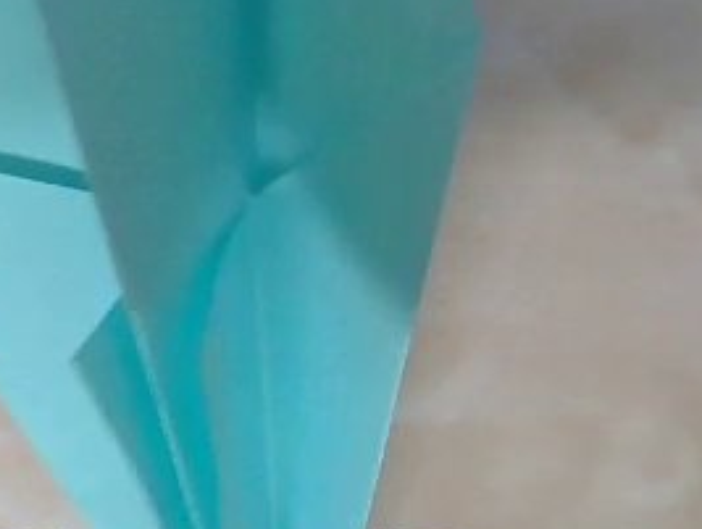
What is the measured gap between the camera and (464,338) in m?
0.165

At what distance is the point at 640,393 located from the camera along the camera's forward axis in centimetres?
16.6

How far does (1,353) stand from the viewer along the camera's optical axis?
163 mm

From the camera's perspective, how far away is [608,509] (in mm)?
169

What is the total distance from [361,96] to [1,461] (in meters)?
0.084

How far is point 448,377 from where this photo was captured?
16.5 centimetres

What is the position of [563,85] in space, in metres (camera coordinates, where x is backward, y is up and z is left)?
(-0.159, 0.027, -0.032)

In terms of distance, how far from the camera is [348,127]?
143mm

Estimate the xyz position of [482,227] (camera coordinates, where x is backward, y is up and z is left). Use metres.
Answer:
(-0.162, 0.006, -0.020)

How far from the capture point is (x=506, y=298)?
164mm

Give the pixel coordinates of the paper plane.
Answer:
[172, 80]

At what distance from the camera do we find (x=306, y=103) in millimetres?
140

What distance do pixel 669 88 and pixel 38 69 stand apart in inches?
3.77

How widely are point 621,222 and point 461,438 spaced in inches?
1.62
